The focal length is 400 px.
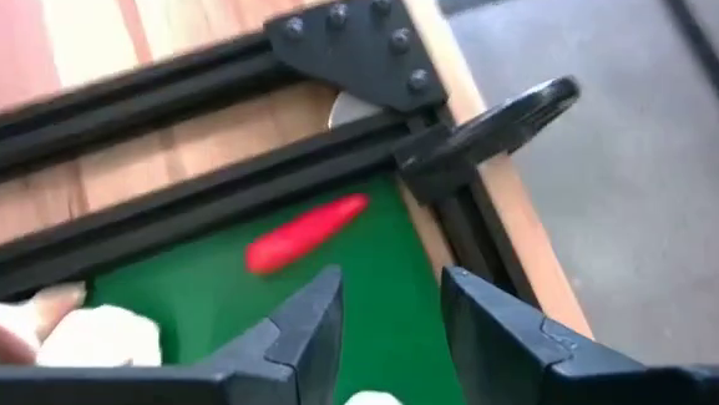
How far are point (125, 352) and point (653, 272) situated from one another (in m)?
1.239

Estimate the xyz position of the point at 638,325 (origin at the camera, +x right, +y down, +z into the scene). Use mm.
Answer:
(702, 310, 1004)

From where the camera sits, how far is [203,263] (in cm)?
16.9

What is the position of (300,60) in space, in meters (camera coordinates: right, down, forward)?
(-0.025, -0.059, 0.169)

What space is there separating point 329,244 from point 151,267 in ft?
0.249

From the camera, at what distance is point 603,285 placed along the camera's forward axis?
1.028 metres

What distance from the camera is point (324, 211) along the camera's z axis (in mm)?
168

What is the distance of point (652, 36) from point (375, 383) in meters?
1.499

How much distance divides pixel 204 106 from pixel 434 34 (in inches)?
4.44

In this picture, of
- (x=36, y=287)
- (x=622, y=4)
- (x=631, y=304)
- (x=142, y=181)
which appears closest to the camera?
(x=36, y=287)

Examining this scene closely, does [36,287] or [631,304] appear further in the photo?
[631,304]

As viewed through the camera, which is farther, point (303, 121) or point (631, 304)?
point (631, 304)

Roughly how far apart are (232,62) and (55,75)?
9.1 cm

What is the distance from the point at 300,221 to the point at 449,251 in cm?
6.3

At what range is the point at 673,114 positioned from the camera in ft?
3.808

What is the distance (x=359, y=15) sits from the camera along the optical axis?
17.4 centimetres

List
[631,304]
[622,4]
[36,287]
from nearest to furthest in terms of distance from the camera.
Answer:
1. [36,287]
2. [631,304]
3. [622,4]

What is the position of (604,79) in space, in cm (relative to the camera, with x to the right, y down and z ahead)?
(71.9, -36.2, 118.8)

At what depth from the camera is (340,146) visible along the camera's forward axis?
16.5 cm

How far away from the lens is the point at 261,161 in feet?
0.530

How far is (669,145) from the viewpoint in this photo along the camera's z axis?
113.5cm

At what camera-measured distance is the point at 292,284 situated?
0.168 meters
